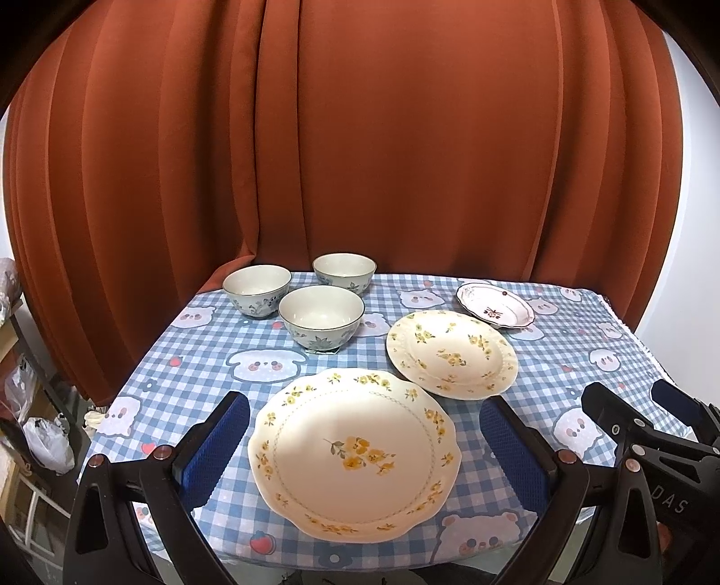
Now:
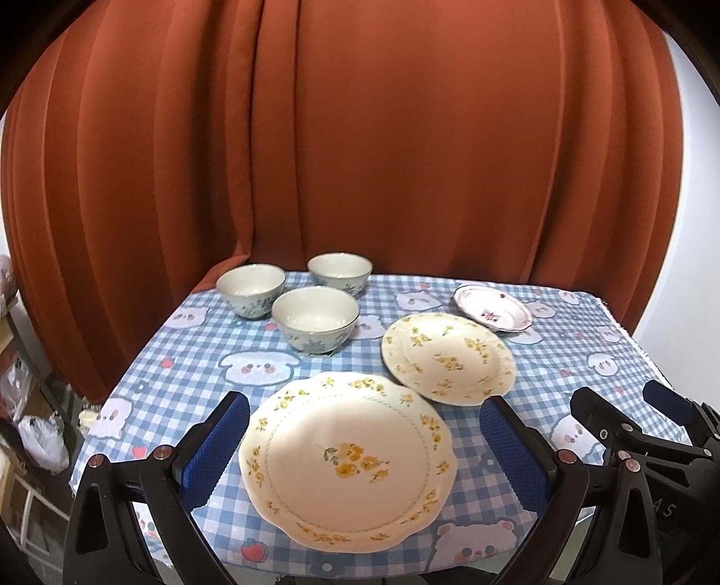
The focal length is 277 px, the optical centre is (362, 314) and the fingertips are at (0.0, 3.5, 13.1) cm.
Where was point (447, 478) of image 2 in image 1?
[452, 469]
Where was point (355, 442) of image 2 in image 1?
[361, 436]
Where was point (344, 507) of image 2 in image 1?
[351, 499]
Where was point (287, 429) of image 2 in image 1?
[295, 424]
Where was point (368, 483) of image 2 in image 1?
[375, 475]
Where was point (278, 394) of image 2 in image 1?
[285, 390]
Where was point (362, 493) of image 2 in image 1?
[369, 485]
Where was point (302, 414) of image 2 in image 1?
[309, 409]
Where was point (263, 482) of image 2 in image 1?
[272, 475]
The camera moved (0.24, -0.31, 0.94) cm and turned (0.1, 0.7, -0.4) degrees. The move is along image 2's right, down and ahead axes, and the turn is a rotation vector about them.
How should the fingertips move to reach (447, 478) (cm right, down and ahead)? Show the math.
In image 1: (452, 469)
Lens distortion: too large to triangulate
Estimated depth ≈ 22.3 cm
Right of the camera ≈ 8.2 cm
Down from the camera ≈ 15.7 cm
From the fingertips = (right, down, depth) − fingertips = (8.2, 15.7, 22.3) − (0.0, 3.5, 13.1) = (8.2, 12.2, 9.2) cm
Between the fingers? no
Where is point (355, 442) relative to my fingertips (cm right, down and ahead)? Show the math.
In image 1: (361, 436)
Lens distortion: small
With the camera's turn undone = (361, 436) rotated by (-0.1, -0.7, 0.4) degrees = (357, 437)
Disparity in y = 437 − 442 = -5 px, too small to triangulate
Estimated depth ≈ 28.3 cm
Right of the camera ≈ -0.7 cm
Down from the camera ≈ 14.2 cm
From the fingertips = (right, down, depth) − fingertips = (-0.7, 14.2, 28.3) − (0.0, 3.5, 13.1) = (-0.7, 10.7, 15.2) cm
Between the fingers? no
